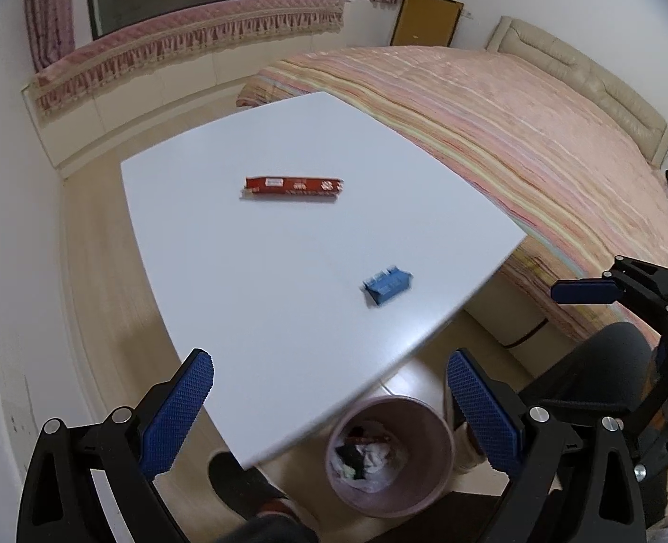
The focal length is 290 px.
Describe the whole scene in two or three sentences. A white table with curved edges stands in a bedroom, with a long red packet and a small blue wrapped item on top. Behind it are a bed with a striped pink cover and a ledge draped with a fringed pink cloth. Black gripper parts with blue pads frame the view, and a bin with some rubbish in it sits on the floor near a person's legs.
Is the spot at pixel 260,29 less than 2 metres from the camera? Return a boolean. true
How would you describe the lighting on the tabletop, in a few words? Bright, with a soft glare
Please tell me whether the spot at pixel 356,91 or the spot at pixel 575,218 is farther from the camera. the spot at pixel 356,91
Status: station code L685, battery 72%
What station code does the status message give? The station code is L685.
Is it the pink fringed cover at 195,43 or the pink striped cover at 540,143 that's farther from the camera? the pink fringed cover
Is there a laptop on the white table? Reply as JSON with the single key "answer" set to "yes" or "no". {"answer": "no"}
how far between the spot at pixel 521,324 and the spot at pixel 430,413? 0.303 metres
